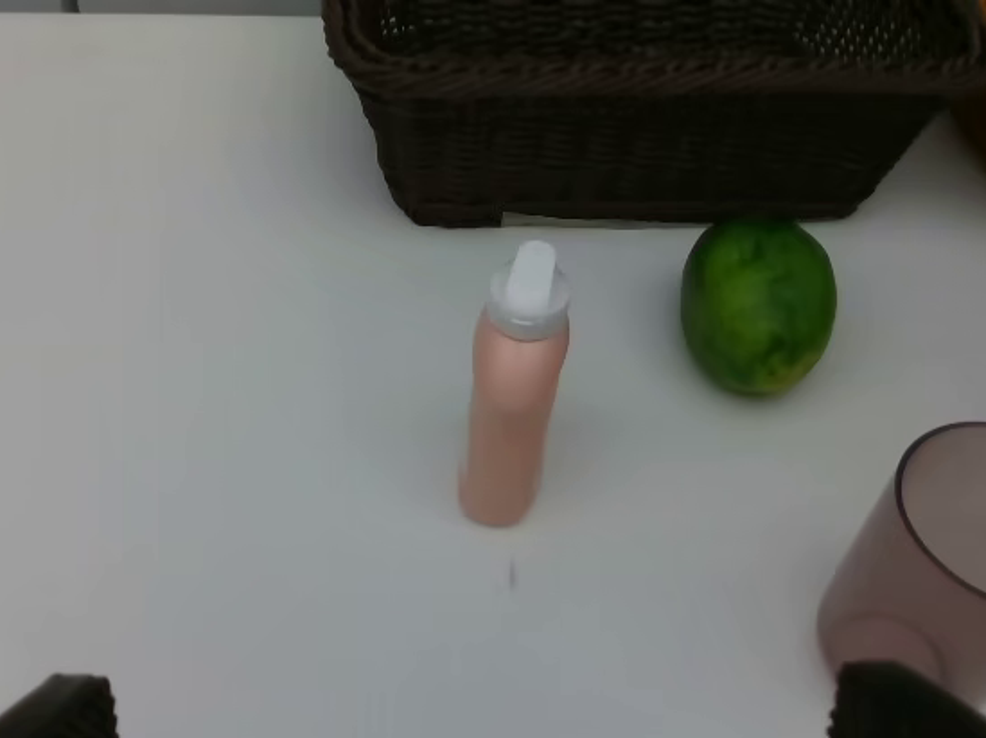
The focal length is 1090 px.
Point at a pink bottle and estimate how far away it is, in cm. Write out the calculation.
Pixel: (509, 385)
Edge pixels: (472, 376), (556, 390)
Apparent size = √((556 - 472)² + (390 - 376)²) = 85 px
Physical size ≈ 2.9 cm
Depth = focal length · physical size / apparent size = 1090 · 2.9 / 85 = 37.2 cm
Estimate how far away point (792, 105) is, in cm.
47.3
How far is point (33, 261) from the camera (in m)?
0.501
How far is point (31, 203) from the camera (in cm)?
52.3
